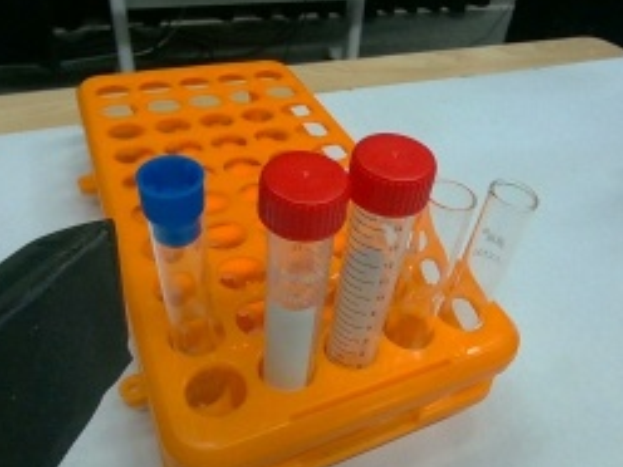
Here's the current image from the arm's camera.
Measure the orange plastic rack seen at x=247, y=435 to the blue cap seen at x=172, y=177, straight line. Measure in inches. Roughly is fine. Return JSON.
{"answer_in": 3}

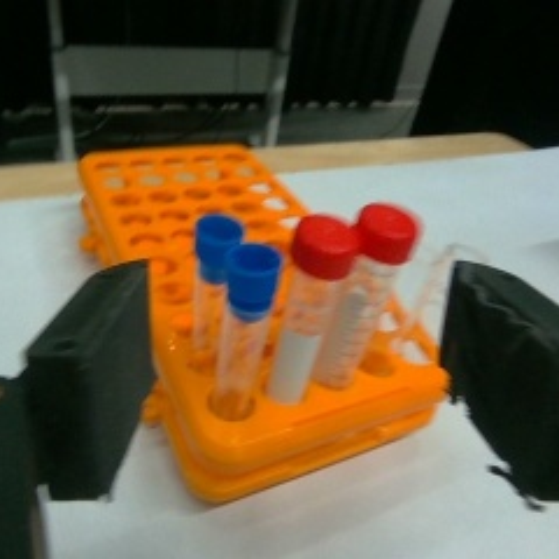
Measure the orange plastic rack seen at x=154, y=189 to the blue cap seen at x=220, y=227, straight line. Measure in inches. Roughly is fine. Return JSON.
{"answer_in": 6}

